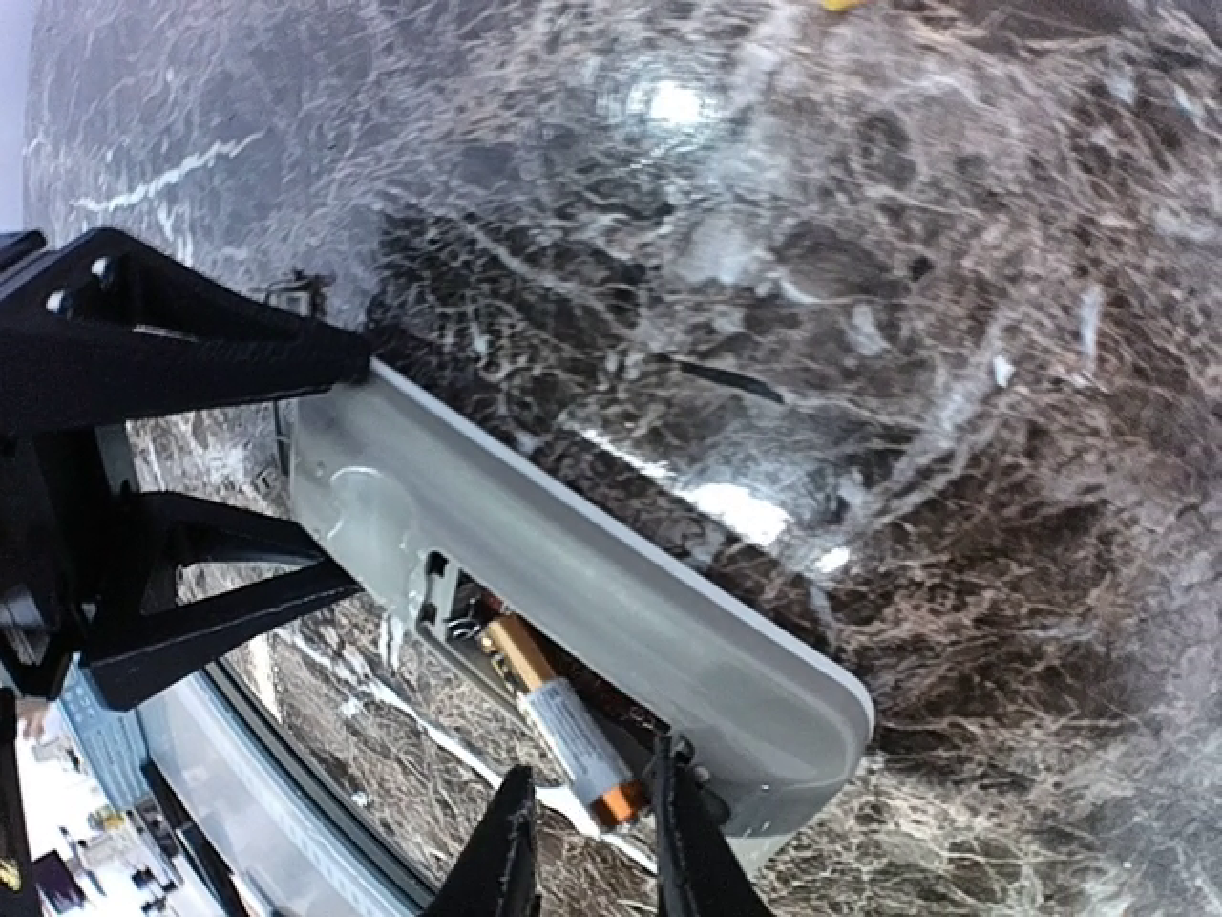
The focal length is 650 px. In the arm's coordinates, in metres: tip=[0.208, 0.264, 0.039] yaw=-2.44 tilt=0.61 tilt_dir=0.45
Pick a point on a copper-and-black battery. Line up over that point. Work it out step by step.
Copper-and-black battery: at (608, 791)
Going straight down, the gripper lands at: (643, 741)
Offset right in the picture ≈ 0.001 m
Offset up in the picture ≈ -0.002 m
Picture right, in the arm's axes = (cos(yaw), sin(yaw)) = (cos(-2.44), sin(-2.44)) = (-0.764, -0.645)
Picture up, in the arm's axes = (-sin(yaw), cos(yaw)) = (0.645, -0.764)
Move = offset right × picture right + offset up × picture up = 0.001 × (-0.764, -0.645) + (-0.002) × (0.645, -0.764) = (-0.002, 0.001) m
Goal = tip + move = (0.208, 0.264) + (-0.002, 0.001) = (0.206, 0.265) m
Length of the move = √((-0.002)² + 0.001²) = 0.002 m
Lined up already (within 0.02 m)? 0.002 < 0.02, so yes
